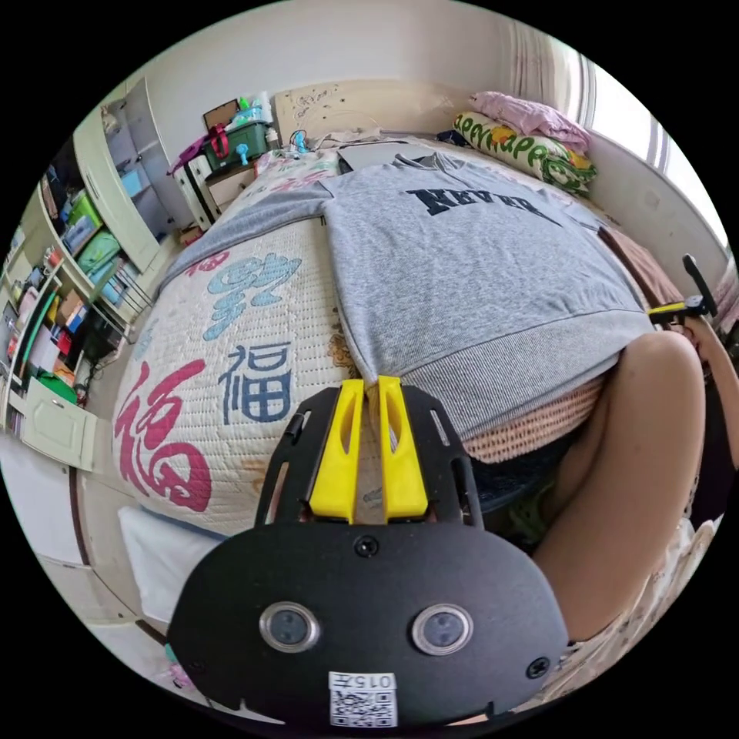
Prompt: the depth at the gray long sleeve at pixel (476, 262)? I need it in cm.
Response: 31.7 cm.

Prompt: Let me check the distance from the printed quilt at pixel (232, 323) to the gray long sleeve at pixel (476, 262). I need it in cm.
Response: 44.0 cm.

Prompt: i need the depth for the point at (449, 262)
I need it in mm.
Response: 319 mm.

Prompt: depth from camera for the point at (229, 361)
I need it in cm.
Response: 28.4 cm.

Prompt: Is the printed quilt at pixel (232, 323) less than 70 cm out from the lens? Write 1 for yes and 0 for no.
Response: 1

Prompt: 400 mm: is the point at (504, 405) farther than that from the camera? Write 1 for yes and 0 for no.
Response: 0

